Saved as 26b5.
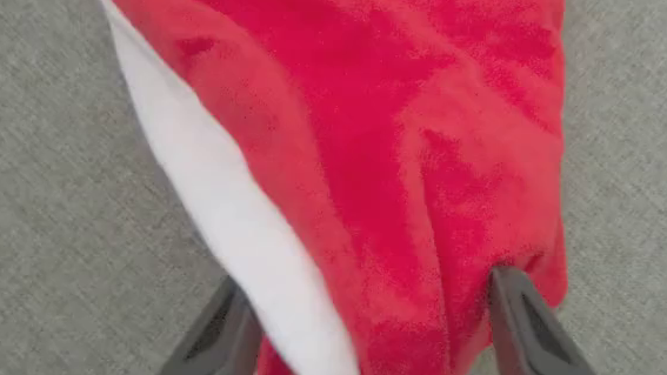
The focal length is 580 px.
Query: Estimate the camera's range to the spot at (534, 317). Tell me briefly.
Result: The depth of the spot at (534, 317) is 95 mm.
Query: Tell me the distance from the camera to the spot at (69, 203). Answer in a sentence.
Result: In camera coordinates, the spot at (69, 203) has a depth of 158 mm.
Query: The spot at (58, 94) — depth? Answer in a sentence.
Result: The picture puts the spot at (58, 94) at a depth of 172 mm.
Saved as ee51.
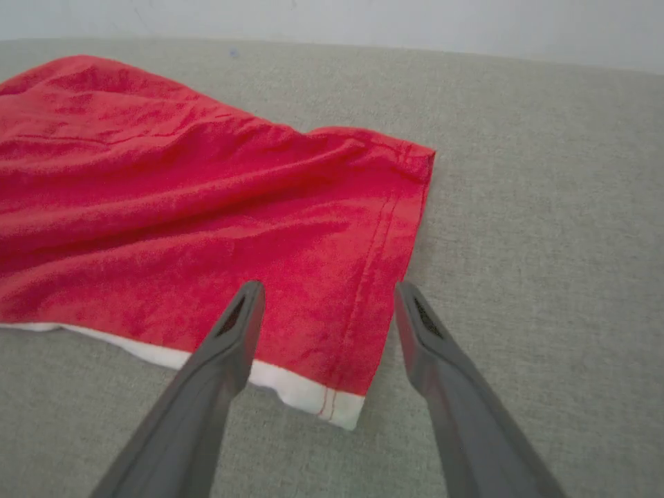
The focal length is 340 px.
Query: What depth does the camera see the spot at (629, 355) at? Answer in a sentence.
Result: Measured from the camera, the spot at (629, 355) is 140 mm away.
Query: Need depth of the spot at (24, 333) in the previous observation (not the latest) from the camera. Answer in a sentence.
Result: The spot at (24, 333) in the previous observation (not the latest) has a depth from the camera of 144 mm.
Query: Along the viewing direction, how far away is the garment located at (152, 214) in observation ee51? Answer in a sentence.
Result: The garment located at (152, 214) in observation ee51 appears at a camera distance of 194 mm.
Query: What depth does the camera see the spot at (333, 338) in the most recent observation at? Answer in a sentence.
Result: The camera sees the spot at (333, 338) in the most recent observation at a depth of 151 mm.
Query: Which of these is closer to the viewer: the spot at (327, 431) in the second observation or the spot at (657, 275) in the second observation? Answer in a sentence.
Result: Between the spot at (657, 275) in the second observation and the spot at (327, 431) in the second observation, the nearer to the camera turns out to be the spot at (327, 431) in the second observation.
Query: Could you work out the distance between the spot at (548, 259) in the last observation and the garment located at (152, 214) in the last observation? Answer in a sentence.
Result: From the spot at (548, 259) in the last observation to the garment located at (152, 214) in the last observation it is 216 mm.
